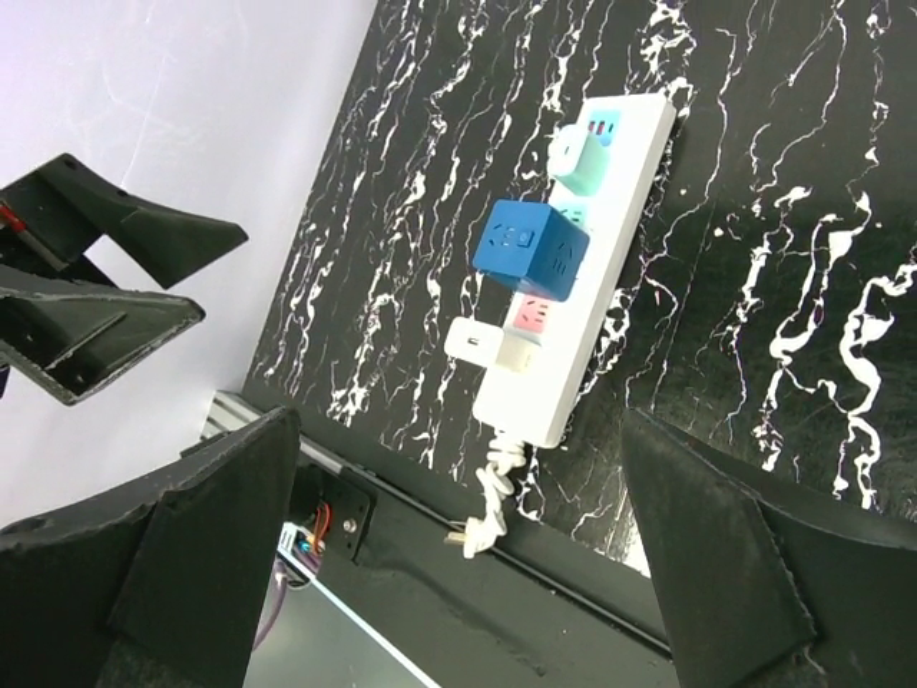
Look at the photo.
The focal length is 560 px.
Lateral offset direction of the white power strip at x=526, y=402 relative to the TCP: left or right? right
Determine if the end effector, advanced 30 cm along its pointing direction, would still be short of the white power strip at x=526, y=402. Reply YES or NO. NO
